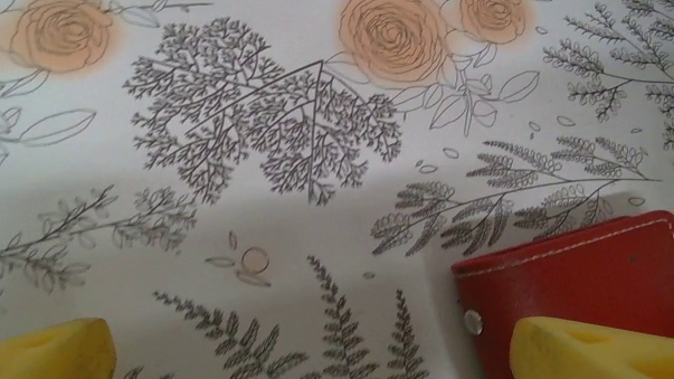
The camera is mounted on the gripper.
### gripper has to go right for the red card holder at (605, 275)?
yes

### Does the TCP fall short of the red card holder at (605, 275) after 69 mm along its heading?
no

